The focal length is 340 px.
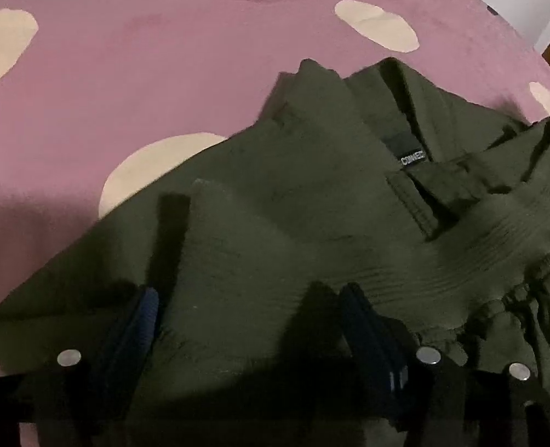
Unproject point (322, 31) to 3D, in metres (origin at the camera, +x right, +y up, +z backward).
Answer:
(0.047, 0.176, -0.277)

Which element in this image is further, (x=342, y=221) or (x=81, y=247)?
(x=342, y=221)

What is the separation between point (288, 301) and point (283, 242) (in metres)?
0.027

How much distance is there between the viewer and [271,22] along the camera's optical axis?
0.261 meters

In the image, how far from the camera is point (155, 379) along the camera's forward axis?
101mm

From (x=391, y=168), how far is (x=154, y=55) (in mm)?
176

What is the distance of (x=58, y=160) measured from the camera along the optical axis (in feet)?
0.504

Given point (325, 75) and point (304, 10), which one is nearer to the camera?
point (325, 75)

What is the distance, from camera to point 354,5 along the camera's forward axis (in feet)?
1.065

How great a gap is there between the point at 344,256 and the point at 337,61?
19.1 cm

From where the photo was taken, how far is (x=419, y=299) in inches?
5.63

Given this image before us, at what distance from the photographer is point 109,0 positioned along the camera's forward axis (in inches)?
8.74

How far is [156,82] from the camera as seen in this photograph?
0.195m

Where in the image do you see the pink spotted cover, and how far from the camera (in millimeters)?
[54, 100], 169 millimeters

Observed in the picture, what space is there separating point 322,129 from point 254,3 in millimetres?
181

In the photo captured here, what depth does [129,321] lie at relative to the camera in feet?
0.275

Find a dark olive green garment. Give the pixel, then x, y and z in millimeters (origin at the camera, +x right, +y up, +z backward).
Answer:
(301, 221), at (12, 1, -158)

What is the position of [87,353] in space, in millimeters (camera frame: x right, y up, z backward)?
(-45, -33, -70)

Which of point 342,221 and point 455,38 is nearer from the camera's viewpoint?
point 342,221
